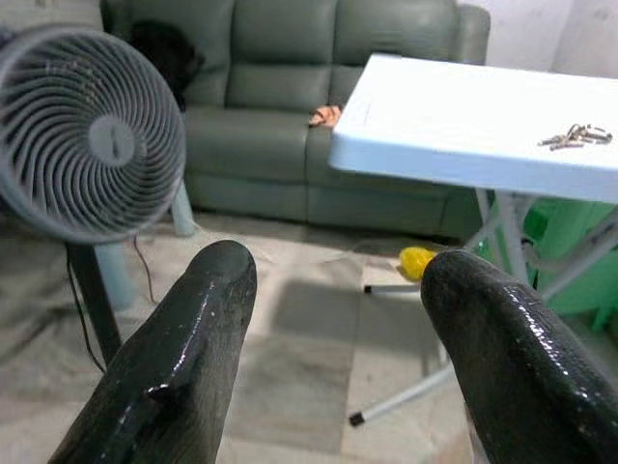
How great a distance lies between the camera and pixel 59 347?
1010mm

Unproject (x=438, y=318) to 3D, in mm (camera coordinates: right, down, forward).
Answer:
(30, 22, 95)

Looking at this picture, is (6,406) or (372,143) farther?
(6,406)

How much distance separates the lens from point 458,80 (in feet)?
2.594

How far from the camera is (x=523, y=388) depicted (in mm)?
61

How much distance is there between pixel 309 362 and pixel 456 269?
1.007m

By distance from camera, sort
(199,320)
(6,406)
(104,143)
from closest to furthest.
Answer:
1. (199,320)
2. (104,143)
3. (6,406)

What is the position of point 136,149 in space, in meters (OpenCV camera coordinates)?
(-0.237, -0.107, 0.526)

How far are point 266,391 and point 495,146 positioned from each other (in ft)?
2.557

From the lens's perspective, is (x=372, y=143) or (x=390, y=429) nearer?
(x=372, y=143)

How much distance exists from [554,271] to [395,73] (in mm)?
493

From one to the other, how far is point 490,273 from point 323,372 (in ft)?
3.262

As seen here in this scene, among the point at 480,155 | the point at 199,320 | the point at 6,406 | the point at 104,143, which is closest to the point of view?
the point at 199,320

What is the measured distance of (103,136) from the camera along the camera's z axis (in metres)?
0.495

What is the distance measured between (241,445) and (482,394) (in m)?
0.897

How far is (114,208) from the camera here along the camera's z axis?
50.8cm

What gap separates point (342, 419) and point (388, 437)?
0.358ft

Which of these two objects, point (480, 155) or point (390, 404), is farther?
point (390, 404)

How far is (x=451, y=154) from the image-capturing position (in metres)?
0.419

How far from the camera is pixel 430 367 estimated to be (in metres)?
1.044

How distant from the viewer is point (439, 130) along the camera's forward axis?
457 millimetres

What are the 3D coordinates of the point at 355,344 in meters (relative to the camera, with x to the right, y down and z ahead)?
(0.117, 0.321, 1.095)

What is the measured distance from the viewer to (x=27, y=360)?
0.969 metres
